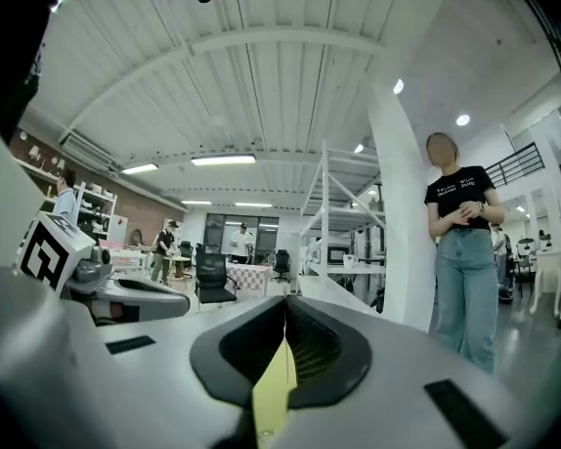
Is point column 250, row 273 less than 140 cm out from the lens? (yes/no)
no

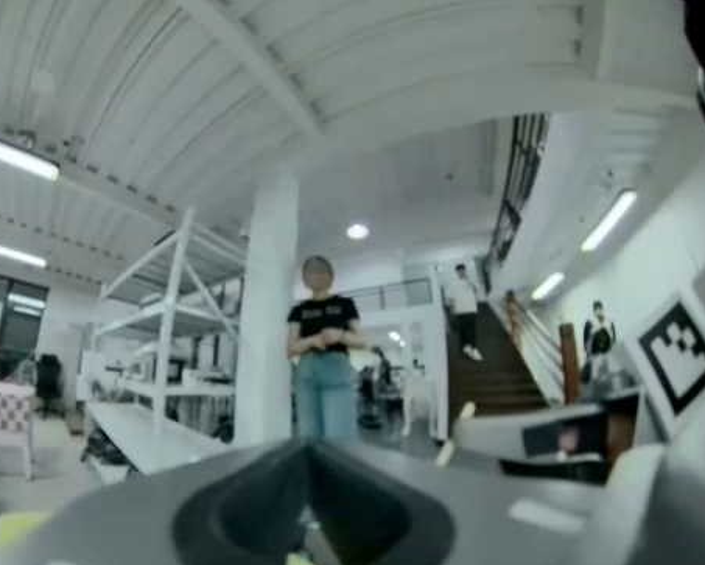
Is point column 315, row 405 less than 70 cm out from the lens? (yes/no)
no

